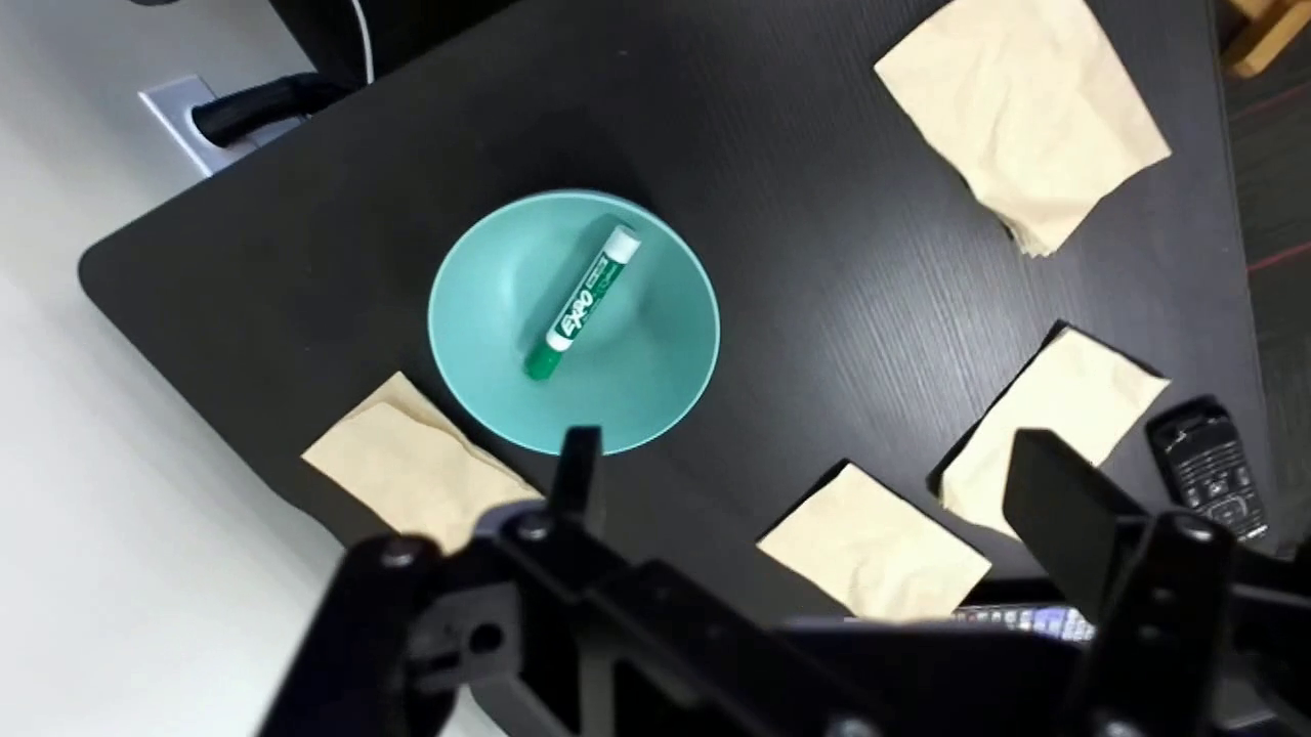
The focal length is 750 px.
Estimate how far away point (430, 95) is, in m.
0.437
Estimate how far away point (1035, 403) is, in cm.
55.2
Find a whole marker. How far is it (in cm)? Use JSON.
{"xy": [585, 301], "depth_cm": 48.6}
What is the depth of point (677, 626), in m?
0.087
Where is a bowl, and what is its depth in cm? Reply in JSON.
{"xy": [645, 378], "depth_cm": 50.6}
